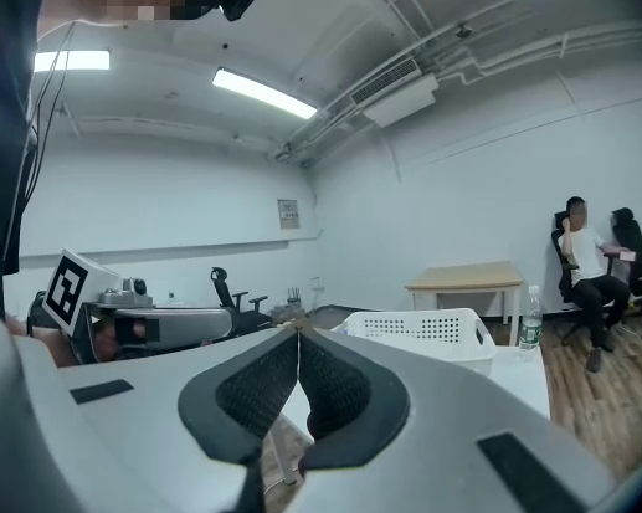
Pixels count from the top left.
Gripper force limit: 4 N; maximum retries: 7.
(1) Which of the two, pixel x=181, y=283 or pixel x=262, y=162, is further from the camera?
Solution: Pixel x=262, y=162.
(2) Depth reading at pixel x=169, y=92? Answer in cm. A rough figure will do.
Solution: 136 cm.
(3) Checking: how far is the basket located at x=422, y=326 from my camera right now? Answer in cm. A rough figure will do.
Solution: 52 cm.
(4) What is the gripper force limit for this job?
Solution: The gripper force limit is 4 N.
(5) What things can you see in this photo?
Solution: A white plastic basket, a clear bottle with a green label, tables, office chairs, a seated person and a gripper are in view.
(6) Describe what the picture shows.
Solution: A wide-angle view past dark gripper jaws shows a white-walled room with a basket and a bottle on a white table, and a person sitting in a chair on the right.
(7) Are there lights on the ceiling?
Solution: Yes, there are.
